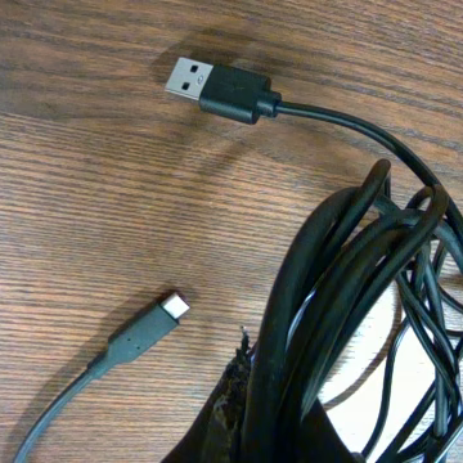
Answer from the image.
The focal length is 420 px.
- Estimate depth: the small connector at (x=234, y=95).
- about 124 millimetres
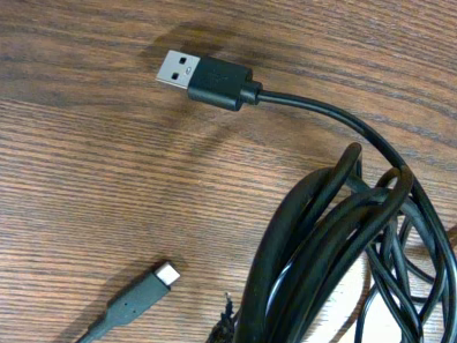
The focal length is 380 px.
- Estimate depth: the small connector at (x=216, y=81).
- about 124 millimetres
